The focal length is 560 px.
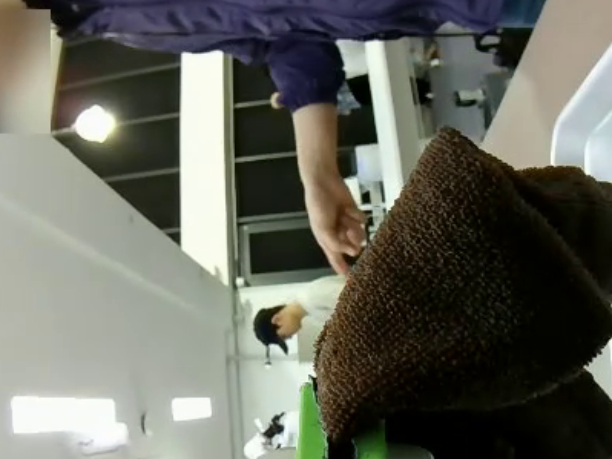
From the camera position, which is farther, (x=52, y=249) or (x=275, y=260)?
(x=275, y=260)

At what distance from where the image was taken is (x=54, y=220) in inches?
113.44

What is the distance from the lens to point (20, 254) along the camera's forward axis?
2.52 m

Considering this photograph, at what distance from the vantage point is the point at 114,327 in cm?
343.3

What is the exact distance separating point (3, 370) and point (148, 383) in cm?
164.1

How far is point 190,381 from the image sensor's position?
4.66m

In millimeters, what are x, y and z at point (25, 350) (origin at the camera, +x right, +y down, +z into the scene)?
(-1356, 573, 2429)

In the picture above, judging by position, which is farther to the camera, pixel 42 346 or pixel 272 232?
pixel 272 232

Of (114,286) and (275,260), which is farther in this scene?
(275,260)

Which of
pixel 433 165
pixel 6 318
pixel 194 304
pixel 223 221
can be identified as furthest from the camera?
pixel 223 221

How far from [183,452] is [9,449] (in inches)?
84.95

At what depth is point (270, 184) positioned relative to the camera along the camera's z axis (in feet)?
20.61

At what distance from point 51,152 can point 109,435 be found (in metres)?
1.69

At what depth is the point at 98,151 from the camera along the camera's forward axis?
5709 millimetres

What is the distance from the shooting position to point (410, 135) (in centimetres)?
208.4

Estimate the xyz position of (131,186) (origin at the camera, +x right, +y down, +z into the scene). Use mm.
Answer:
(-1849, -460, 5735)

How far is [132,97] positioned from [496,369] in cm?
626.4

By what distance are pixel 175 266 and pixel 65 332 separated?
197.7 centimetres

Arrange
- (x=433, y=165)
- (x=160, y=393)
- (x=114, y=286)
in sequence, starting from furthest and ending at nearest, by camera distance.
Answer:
(x=160, y=393) > (x=114, y=286) > (x=433, y=165)

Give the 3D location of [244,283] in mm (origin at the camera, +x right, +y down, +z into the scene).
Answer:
(-690, 600, 6252)

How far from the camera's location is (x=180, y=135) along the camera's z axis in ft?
19.37

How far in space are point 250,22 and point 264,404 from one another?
5732 mm

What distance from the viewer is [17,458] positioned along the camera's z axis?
2170 mm
